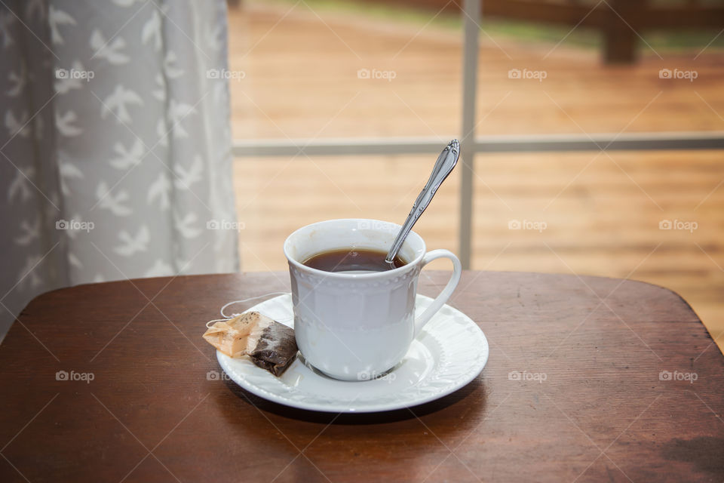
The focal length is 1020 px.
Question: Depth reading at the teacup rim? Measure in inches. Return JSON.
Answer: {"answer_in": 21}

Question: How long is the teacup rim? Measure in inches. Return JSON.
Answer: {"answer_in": 3}

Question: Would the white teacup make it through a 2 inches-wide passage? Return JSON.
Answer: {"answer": false}

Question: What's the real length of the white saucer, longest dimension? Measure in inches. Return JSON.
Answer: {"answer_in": 6}

